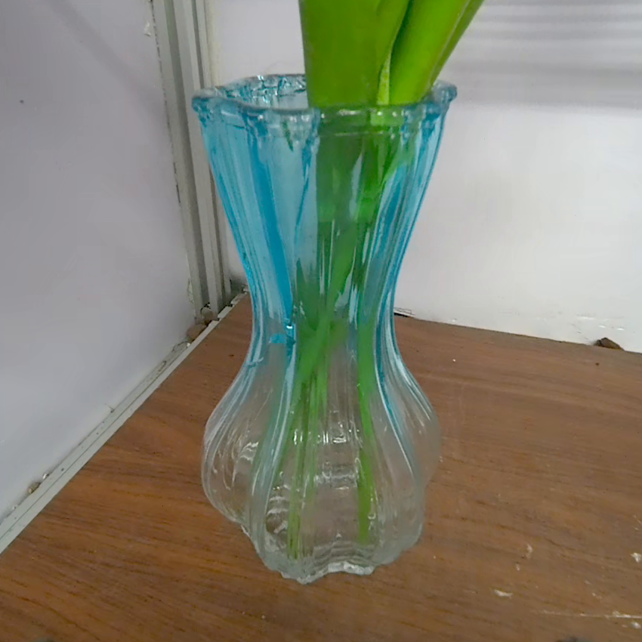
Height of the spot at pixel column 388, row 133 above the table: 18.9 centimeters
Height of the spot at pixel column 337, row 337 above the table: 12.4 centimeters
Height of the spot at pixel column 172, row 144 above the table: 12.7 centimeters
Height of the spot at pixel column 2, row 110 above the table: 17.6 centimeters
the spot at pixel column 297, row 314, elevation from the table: 13.3 centimeters
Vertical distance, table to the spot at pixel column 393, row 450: 7.2 centimeters
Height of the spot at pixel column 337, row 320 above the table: 13.0 centimeters
